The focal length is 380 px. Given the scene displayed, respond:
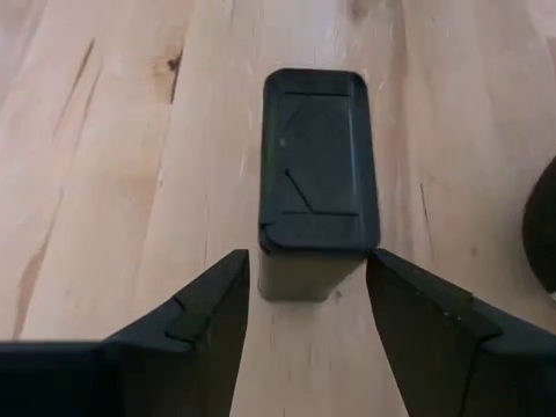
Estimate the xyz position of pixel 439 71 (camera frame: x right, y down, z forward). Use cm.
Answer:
(9.2, -7.8, 21.4)

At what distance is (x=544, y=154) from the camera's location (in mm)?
196

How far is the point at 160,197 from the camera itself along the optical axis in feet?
0.580

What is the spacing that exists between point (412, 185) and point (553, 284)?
0.230ft

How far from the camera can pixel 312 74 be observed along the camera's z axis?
0.348ft

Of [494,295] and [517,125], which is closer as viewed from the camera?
[494,295]

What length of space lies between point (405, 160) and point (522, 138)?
67mm

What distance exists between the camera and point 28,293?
0.157 m

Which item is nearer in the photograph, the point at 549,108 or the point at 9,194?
the point at 9,194

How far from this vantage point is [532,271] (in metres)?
0.173

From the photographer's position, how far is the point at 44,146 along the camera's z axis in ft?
0.601

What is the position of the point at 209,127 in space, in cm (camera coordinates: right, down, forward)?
(-3.5, -4.1, 19.2)

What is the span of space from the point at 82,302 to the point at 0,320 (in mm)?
33

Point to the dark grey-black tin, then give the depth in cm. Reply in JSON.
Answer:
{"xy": [317, 162], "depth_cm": 9.6}

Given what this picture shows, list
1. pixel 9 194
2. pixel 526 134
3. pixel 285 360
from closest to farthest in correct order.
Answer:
pixel 285 360 < pixel 9 194 < pixel 526 134

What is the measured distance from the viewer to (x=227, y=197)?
7.03 inches

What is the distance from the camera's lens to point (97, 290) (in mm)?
160

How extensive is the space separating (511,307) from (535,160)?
80 mm
